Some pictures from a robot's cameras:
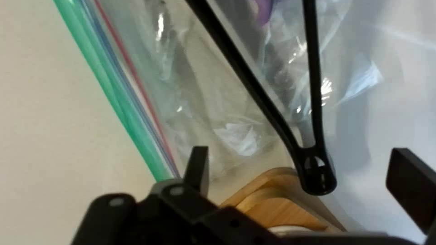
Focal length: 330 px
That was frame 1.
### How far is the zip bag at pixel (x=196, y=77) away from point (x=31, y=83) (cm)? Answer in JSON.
{"result_cm": 9}

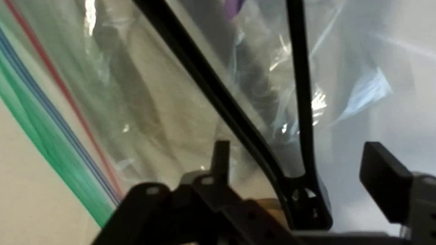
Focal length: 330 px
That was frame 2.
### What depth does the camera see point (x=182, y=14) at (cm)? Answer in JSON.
{"result_cm": 14}

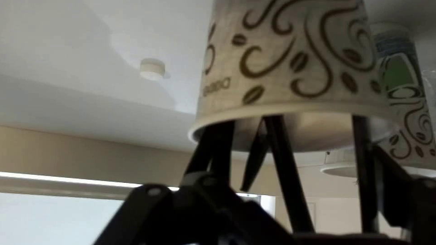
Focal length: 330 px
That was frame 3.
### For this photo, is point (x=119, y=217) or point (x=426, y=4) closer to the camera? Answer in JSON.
{"result": "point (x=119, y=217)"}

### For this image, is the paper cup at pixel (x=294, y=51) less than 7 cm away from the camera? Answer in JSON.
{"result": false}

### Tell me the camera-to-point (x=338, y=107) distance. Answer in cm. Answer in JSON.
{"result_cm": 11}

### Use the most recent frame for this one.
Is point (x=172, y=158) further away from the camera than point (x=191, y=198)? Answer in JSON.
{"result": true}

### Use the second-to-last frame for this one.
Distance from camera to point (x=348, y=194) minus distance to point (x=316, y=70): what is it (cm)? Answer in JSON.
{"result_cm": 5}

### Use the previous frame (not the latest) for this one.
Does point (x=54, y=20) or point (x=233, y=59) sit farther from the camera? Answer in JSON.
{"result": "point (x=233, y=59)"}

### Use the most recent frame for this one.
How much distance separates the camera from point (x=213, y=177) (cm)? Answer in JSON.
{"result_cm": 12}

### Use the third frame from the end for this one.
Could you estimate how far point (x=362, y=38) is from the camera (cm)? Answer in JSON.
{"result_cm": 21}

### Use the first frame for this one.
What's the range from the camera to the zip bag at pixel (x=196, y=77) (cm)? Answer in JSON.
{"result_cm": 20}

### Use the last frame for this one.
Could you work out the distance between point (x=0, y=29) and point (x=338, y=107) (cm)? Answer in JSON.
{"result_cm": 35}

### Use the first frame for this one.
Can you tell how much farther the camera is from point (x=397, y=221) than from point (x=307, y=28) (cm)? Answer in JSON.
{"result_cm": 13}

